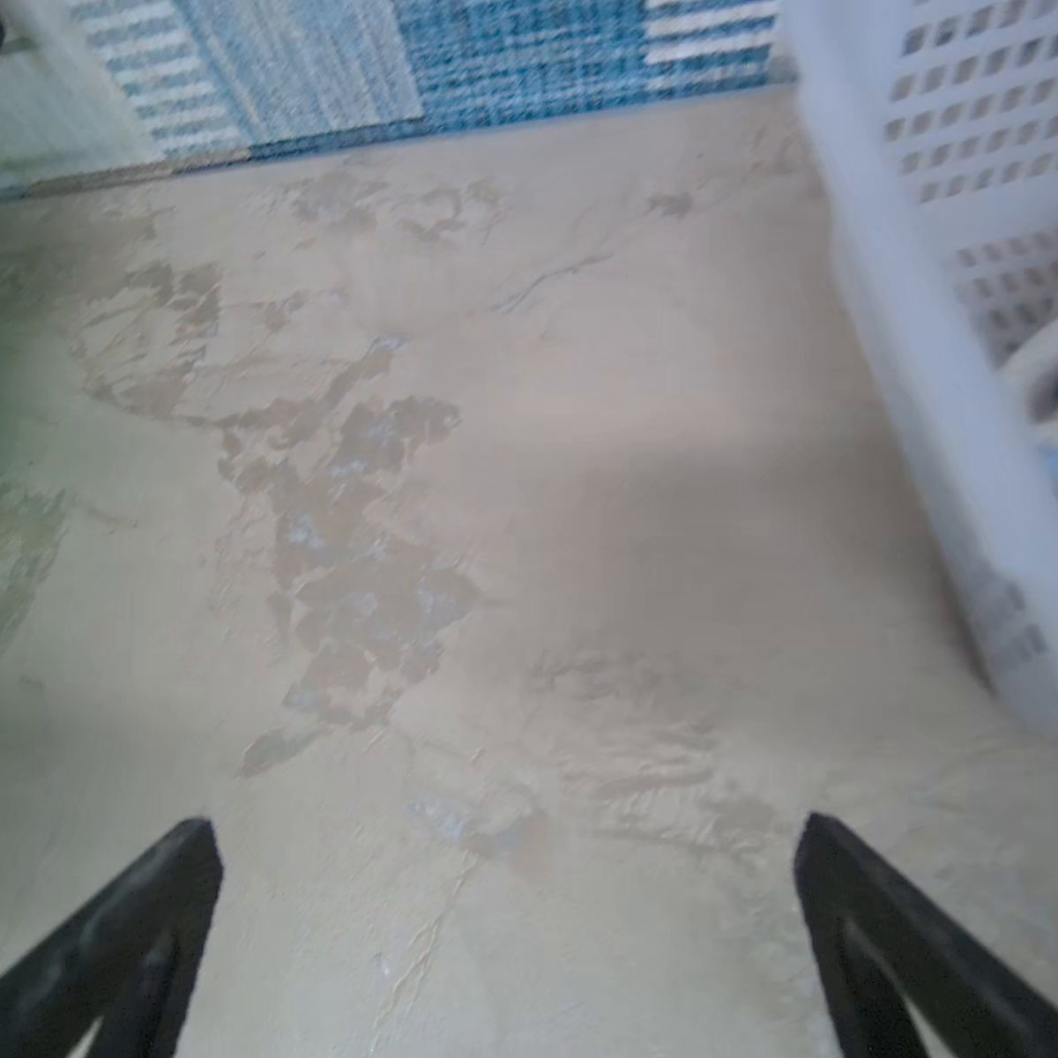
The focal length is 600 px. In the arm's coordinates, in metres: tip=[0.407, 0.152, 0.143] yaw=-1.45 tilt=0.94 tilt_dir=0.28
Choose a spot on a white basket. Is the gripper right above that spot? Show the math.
White basket: pixel (988, 119)
Spot straight below the gripper: (579, 846)
Gap right in the image ≈ 0.174 m
Gap up in the image ≈ 0.231 m
Image right, in the arm's axes = (cos(yaw), sin(yaw)) = (cos(-1.45), sin(-1.45)) = (0.121, -0.993)
Image up, in the arm's axes = (-sin(yaw), cos(yaw)) = (0.993, 0.121)
Move = gap right · image right + gap up · image up = 0.174 · (0.121, -0.993) + 0.231 · (0.993, 0.121) = (0.250, -0.145) m
Goal = tip + move = (0.407, 0.152) + (0.250, -0.145) = (0.657, 0.007) m
Length of the move = √(0.250² + (-0.145)²) = 0.289 m
Lined up (within 0.02 m)? 0.289 ≥ 0.02, so no
